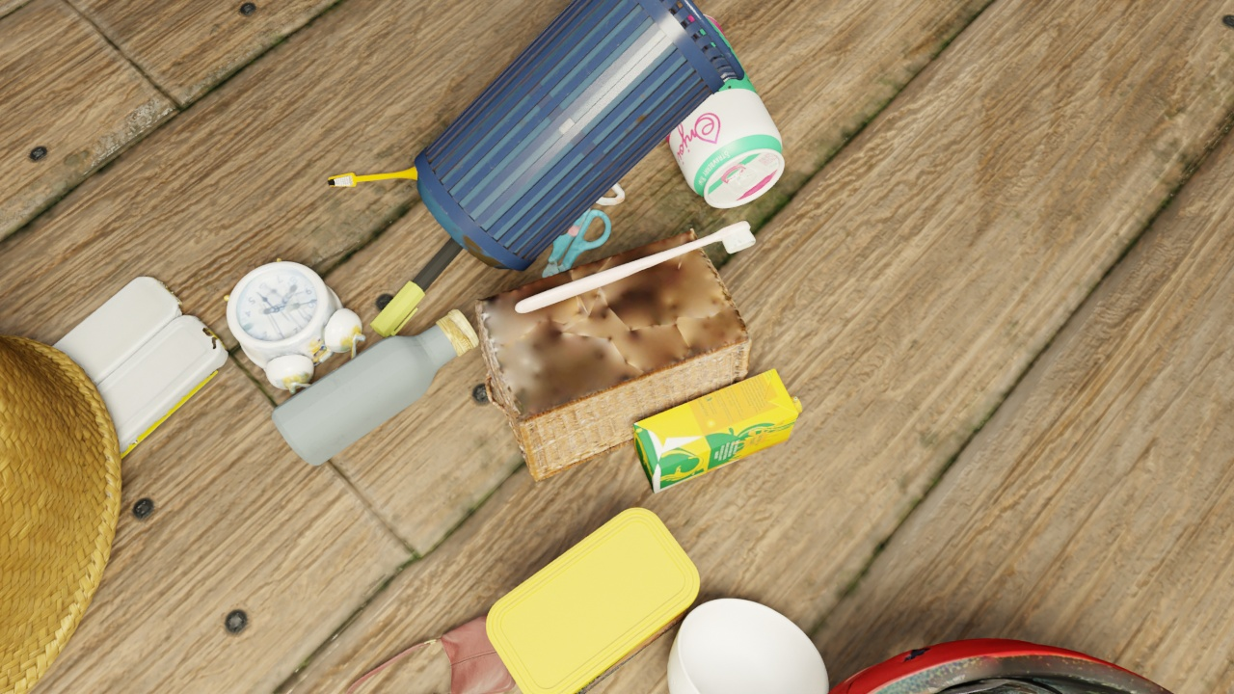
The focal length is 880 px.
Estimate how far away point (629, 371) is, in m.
0.62
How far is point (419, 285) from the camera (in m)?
0.76
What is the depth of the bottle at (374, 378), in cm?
69.5
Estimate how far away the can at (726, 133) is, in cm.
78.5
